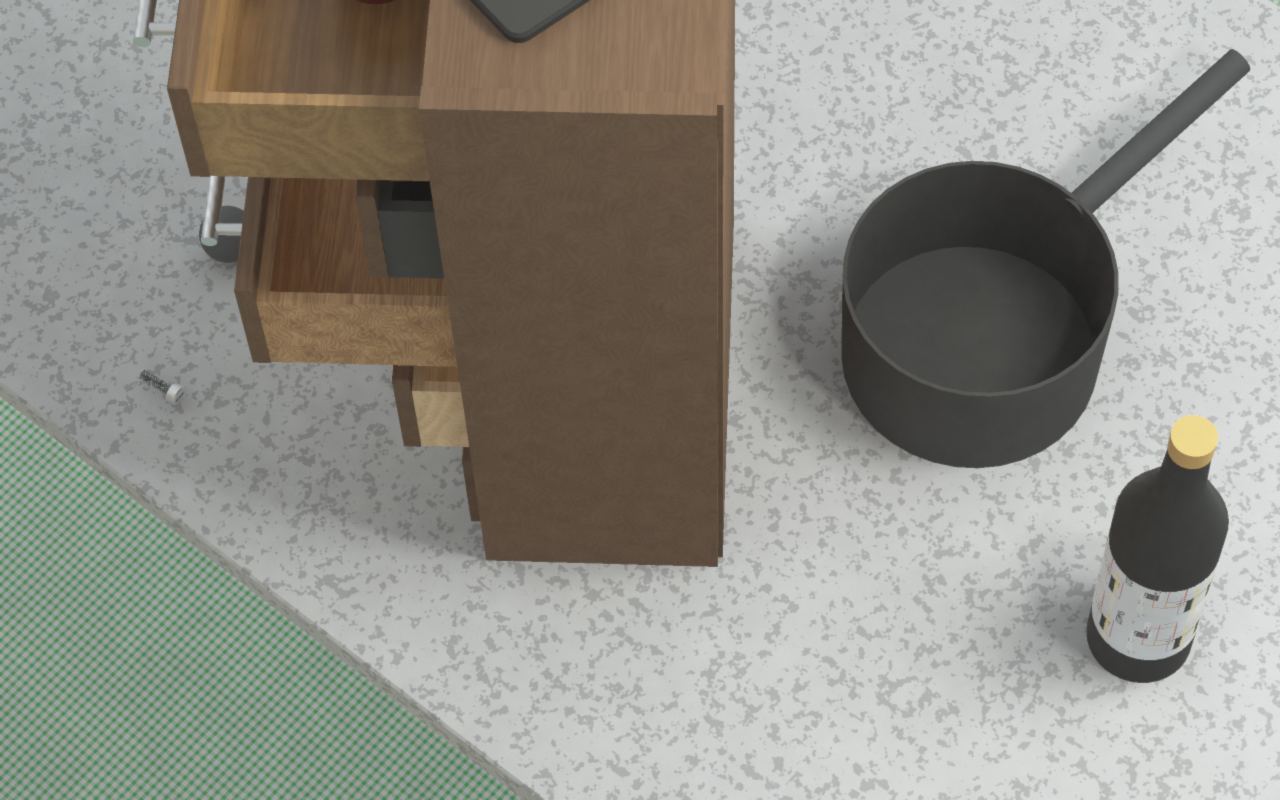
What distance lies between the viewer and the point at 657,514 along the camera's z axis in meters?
2.22

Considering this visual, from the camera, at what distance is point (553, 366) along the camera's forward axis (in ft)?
6.69

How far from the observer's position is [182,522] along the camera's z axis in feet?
7.60

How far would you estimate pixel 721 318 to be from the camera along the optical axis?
6.536 ft

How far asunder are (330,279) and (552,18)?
0.39 m

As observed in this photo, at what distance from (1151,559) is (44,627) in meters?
1.39

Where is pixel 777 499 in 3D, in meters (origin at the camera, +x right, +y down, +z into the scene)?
(0.102, 0.074, 2.315)

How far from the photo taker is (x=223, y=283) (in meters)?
2.42

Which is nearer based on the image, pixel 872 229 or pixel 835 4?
pixel 872 229

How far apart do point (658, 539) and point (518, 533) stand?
0.10m

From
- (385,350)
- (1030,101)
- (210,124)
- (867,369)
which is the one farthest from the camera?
(1030,101)

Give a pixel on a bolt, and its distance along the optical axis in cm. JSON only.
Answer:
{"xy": [170, 391], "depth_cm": 235.5}

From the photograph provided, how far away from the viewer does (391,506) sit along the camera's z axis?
232.0 cm

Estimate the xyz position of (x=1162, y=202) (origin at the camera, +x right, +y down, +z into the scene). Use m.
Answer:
(0.406, -0.153, 2.434)

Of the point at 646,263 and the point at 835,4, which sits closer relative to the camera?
the point at 646,263

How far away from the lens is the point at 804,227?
7.972 feet

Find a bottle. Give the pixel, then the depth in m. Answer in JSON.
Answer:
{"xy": [1159, 560], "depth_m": 2.073}

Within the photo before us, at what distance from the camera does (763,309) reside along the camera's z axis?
239.5 centimetres

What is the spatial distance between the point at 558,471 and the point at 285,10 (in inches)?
15.61
